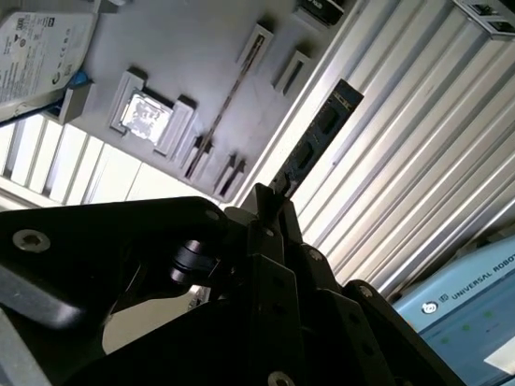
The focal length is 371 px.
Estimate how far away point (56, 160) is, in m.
0.362
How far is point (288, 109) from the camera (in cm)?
32.9
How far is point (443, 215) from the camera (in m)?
0.382
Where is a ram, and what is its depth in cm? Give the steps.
Pixel: (320, 135)
Edges: (289, 179), (352, 88)
Size in pixels = sqrt((352 - 289)^2 + (179 - 88)^2) = 111 px
True size: about 4.1 cm
Distance from the camera = focal length * true size / size in pixels = 371 * 4.1 / 111 = 13.7 cm
